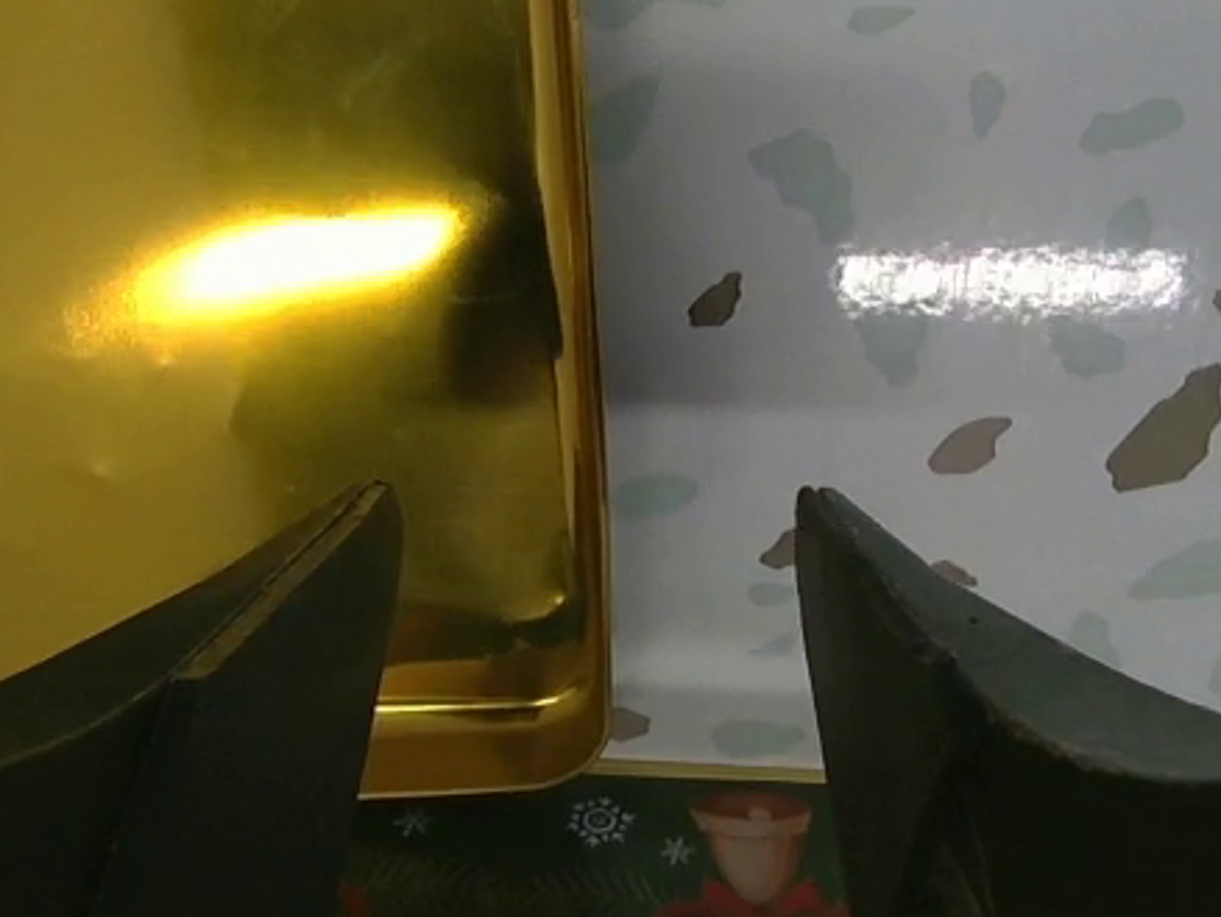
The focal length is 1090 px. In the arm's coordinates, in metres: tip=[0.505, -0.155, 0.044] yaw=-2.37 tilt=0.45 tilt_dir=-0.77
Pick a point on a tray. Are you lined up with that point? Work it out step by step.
Tray: at (168, 146)
Going straight down, the gripper lands at: (601, 419)
Error right in the picture ≈ -0.060 m
Error up in the picture ≈ 0.044 m
Picture right, in the arm's axes = (cos(yaw), sin(yaw)) = (cos(-2.37), sin(-2.37)) = (-0.717, -0.697)
Picture up, in the arm's axes = (-sin(yaw), cos(yaw)) = (0.697, -0.717)
Move = error right × picture right + error up × picture up = -0.060 × (-0.717, -0.697) + 0.044 × (0.697, -0.717) = (0.074, 0.010) m
New position = tip + move = (0.505, -0.155) + (0.074, 0.010) = (0.579, -0.145) m
Distance to move = √(0.074² + 0.010²) = 0.075 m
Lined up (within 0.02 m)? 0.075 ≥ 0.02, so no
